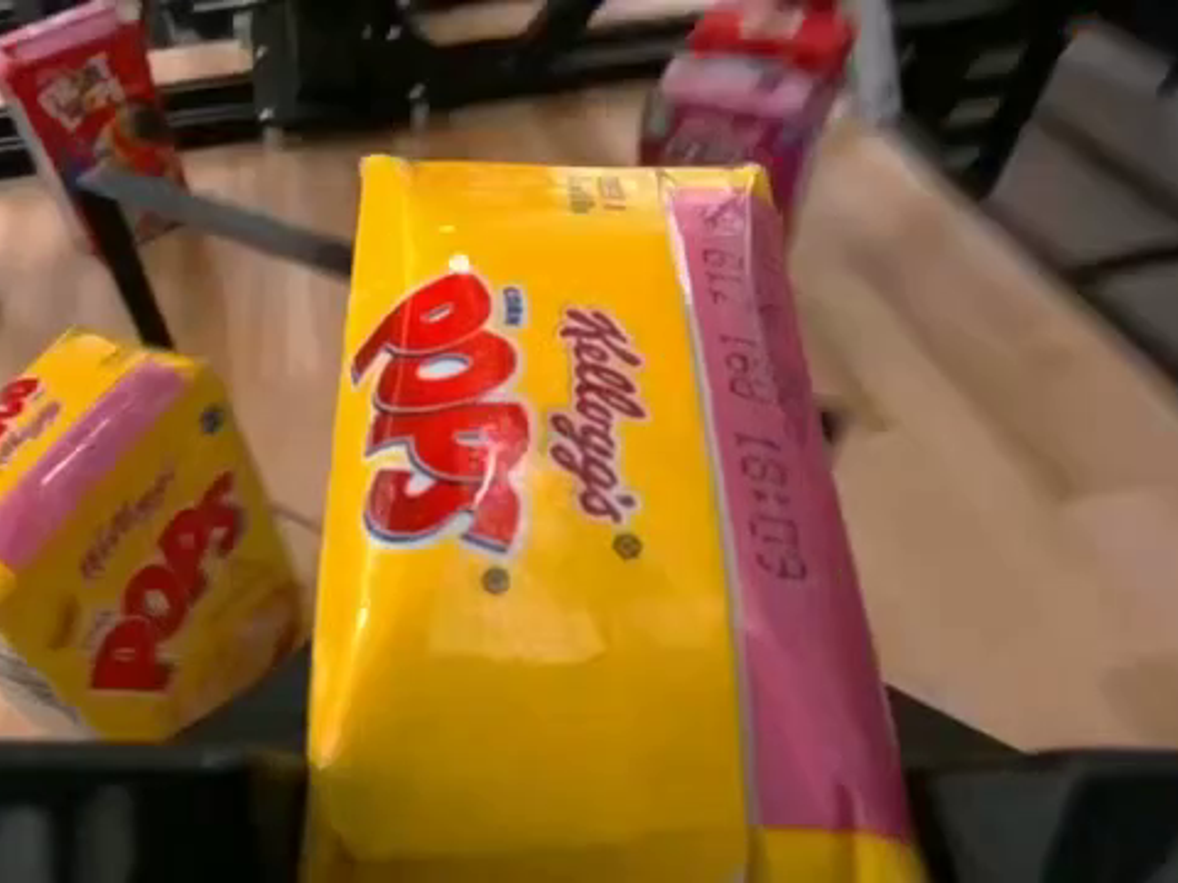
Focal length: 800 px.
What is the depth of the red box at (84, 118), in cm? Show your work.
Actual span: about 8.0 cm
Edges: (29, 147), (152, 84)
Apparent span = sqrt((152 - 29)^2 + (147 - 84)^2) = 138 px
Distance = focal length * actual span / apparent span = 800 * 8.0 / 138 = 46.4 cm
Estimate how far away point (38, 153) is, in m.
0.467
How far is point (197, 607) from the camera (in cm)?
21.1
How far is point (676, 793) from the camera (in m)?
0.058
